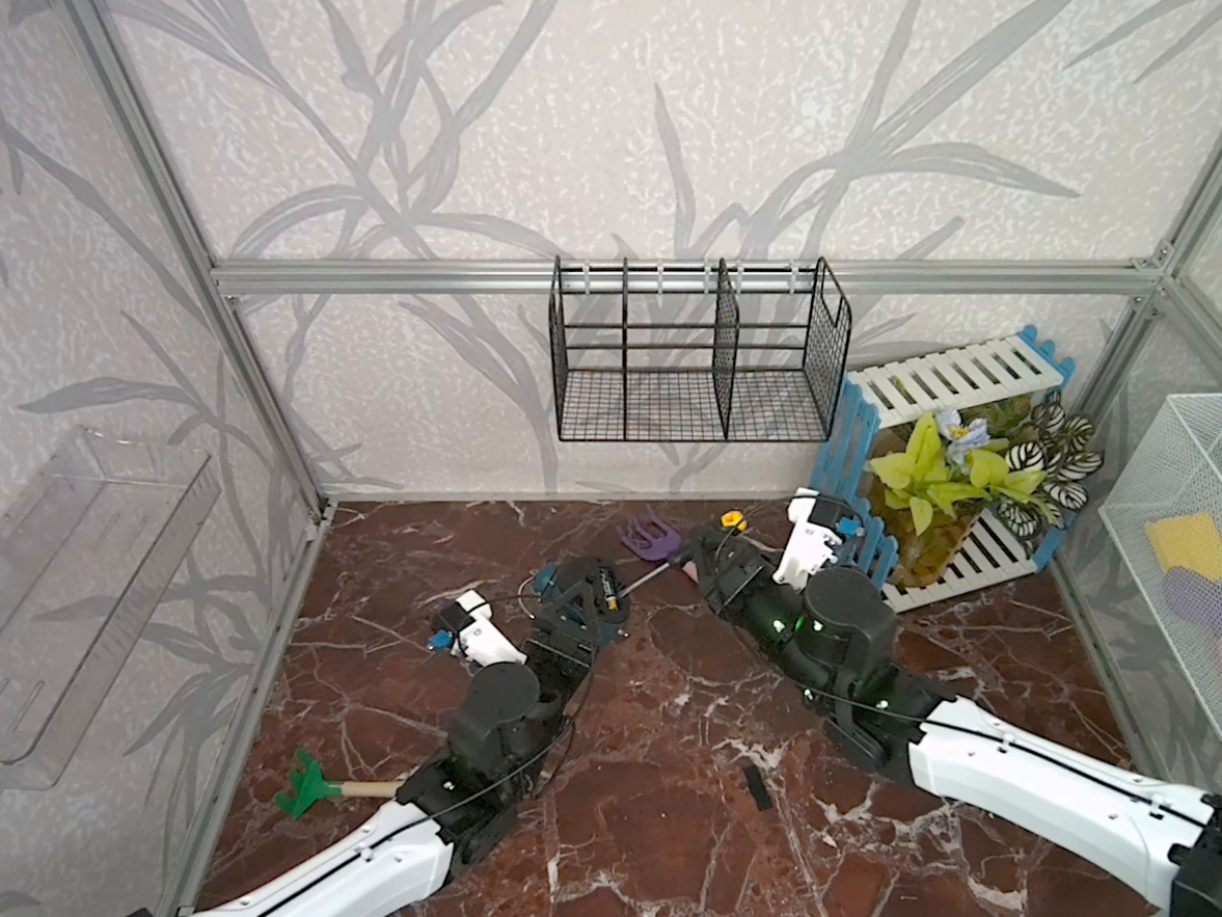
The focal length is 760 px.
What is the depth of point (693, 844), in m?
0.883
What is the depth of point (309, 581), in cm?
114.6
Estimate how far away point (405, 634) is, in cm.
106.7
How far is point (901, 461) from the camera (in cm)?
90.5
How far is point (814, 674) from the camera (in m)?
0.627
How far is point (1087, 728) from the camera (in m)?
0.975
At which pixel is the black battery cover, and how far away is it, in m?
(757, 788), 0.931 m
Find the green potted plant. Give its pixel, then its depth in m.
(1019, 464), 0.899 m
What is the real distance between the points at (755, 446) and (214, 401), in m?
0.770
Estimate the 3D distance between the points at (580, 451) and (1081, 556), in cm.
79.6
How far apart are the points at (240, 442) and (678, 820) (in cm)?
78.6
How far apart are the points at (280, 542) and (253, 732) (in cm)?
32.5
